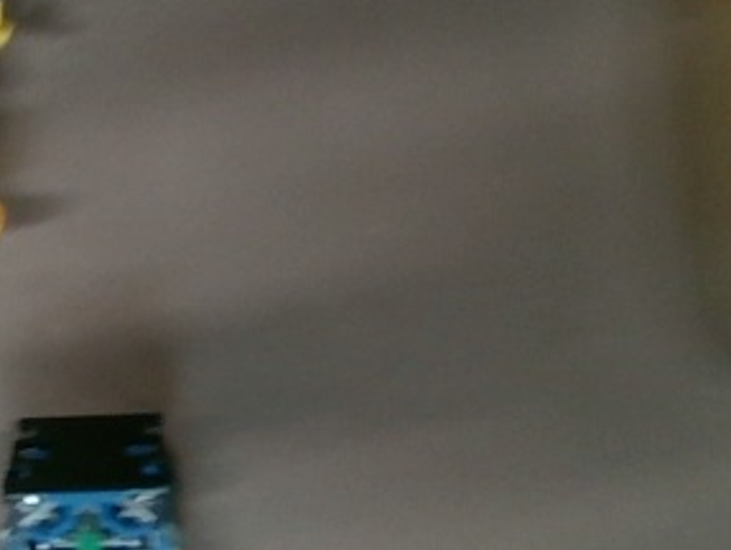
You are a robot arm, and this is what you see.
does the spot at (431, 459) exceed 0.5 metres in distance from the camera no
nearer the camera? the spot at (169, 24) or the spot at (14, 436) the spot at (169, 24)
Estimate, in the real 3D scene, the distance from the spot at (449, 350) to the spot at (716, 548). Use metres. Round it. 0.10 metres
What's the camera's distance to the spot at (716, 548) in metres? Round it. 0.27 metres
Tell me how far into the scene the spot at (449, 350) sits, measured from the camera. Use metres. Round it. 0.23 metres
